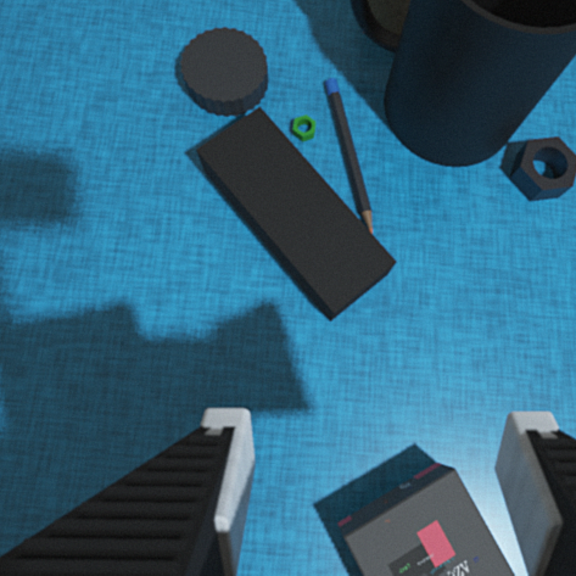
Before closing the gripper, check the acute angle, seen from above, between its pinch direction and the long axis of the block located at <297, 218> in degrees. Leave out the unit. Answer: 49
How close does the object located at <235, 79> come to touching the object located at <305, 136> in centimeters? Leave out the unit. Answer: 2.5
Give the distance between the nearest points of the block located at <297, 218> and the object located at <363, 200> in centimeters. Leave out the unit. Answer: 0.7
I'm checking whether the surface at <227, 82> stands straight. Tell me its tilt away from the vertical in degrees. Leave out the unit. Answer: 90
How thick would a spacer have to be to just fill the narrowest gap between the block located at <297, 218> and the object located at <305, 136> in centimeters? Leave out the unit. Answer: 1.3
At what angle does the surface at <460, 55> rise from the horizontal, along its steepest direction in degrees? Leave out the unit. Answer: 90
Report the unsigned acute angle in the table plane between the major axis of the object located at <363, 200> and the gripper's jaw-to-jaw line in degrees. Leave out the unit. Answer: 76
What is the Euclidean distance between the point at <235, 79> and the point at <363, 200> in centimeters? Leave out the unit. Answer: 10.1
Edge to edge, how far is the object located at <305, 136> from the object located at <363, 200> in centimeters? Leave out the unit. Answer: 1.2
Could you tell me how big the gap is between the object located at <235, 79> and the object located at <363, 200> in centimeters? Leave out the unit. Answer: 3.4
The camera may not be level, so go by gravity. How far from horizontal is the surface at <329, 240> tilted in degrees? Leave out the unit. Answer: 0
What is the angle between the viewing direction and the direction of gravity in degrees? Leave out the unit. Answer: 14
